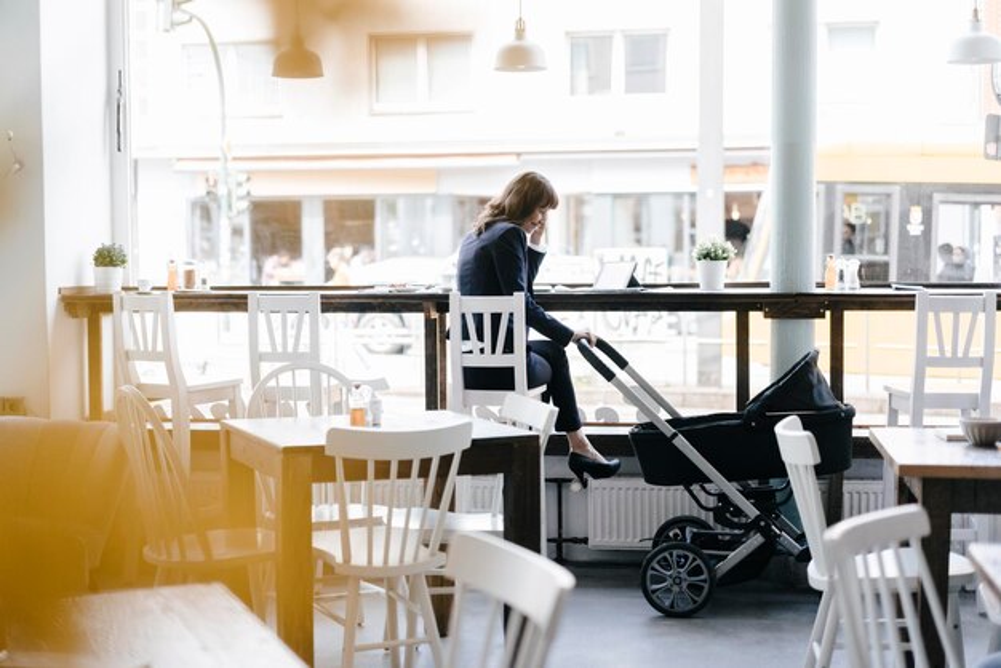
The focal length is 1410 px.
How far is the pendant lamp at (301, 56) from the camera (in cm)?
670.7
